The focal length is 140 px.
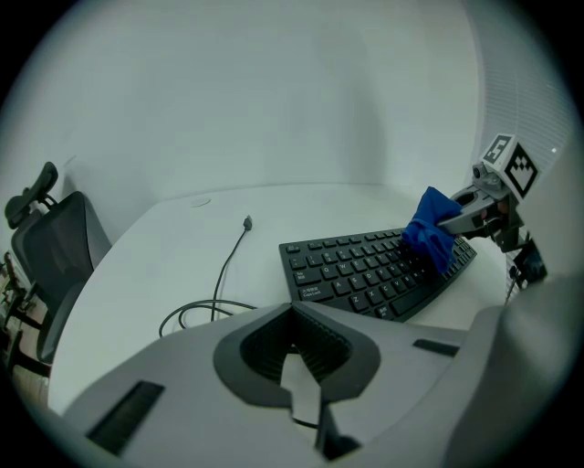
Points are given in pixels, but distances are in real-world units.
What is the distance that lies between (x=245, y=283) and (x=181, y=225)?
0.220 metres

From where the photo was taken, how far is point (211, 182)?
390 mm

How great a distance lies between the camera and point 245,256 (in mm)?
188

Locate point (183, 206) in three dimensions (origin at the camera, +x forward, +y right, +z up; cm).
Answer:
(32.5, -30.5, 7.7)

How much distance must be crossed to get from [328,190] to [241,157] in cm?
29.0

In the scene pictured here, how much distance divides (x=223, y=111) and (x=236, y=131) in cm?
7.0

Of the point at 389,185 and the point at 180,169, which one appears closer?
the point at 180,169

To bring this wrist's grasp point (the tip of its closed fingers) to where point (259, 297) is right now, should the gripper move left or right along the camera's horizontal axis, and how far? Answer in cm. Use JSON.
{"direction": "left", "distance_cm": 4.4}

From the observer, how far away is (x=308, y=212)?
295 mm

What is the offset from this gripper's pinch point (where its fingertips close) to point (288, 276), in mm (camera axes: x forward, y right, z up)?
(26, -12, 10)

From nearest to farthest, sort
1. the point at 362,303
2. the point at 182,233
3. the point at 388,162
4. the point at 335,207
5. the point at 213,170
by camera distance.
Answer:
the point at 362,303 < the point at 182,233 < the point at 335,207 < the point at 213,170 < the point at 388,162

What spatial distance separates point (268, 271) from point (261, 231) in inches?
3.42

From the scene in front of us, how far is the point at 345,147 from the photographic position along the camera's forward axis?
42.9cm

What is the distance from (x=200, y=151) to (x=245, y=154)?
0.141 metres

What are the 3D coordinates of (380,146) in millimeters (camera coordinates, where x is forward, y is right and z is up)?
(449, 356, 353)

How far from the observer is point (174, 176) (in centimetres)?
34.2

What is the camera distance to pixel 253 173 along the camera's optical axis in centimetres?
41.2

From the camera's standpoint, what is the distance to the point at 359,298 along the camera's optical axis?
0.114 meters

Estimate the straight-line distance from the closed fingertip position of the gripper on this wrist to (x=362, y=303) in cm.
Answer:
5.7

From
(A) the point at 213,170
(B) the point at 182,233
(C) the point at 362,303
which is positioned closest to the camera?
(C) the point at 362,303

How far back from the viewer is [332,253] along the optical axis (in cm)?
15.9

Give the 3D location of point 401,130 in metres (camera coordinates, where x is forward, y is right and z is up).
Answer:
(0.423, 0.482, 0.455)

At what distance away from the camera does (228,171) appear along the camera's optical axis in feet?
1.273

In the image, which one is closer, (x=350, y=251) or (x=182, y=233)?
(x=350, y=251)

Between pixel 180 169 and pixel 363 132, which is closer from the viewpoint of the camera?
pixel 180 169

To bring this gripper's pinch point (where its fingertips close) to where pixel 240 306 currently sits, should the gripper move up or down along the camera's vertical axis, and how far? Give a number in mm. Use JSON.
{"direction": "down", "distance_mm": 23}

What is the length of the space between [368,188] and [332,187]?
0.150 m
